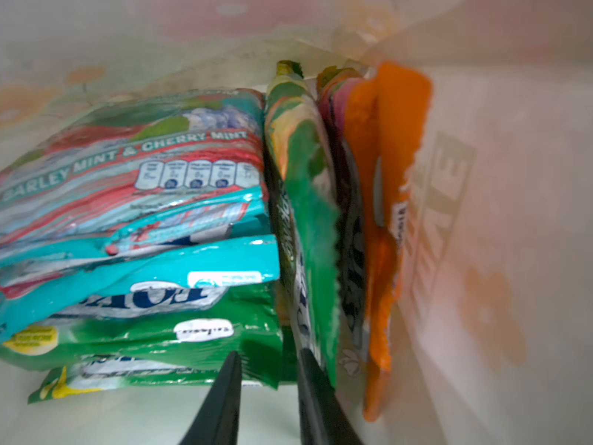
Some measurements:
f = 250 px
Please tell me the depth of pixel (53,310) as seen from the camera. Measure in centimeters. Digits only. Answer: 8.6
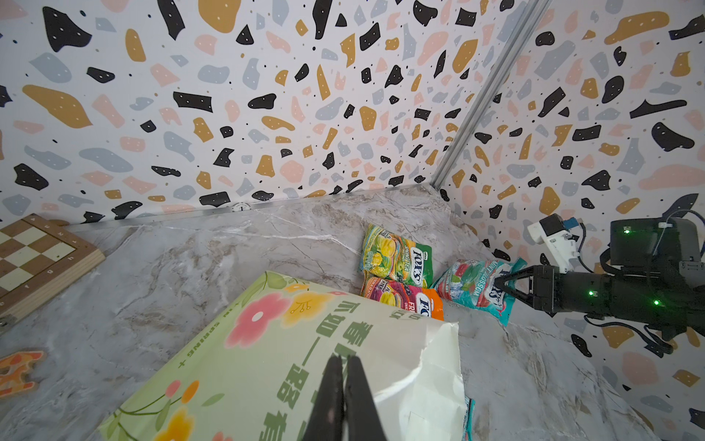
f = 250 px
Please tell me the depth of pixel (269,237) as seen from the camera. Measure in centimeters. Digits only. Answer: 50.0
